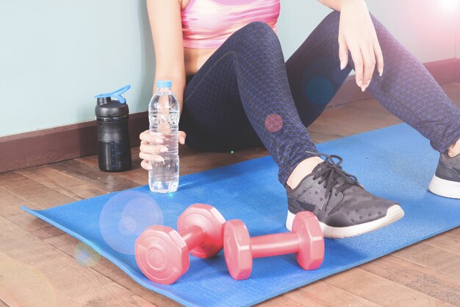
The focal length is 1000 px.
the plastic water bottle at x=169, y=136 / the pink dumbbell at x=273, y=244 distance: 1.9 ft
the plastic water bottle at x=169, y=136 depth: 7.2 ft
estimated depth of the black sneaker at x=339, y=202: 6.0 ft
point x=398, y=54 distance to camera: 6.8 ft
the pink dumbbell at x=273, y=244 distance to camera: 5.6 ft
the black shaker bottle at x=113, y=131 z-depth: 7.6 ft
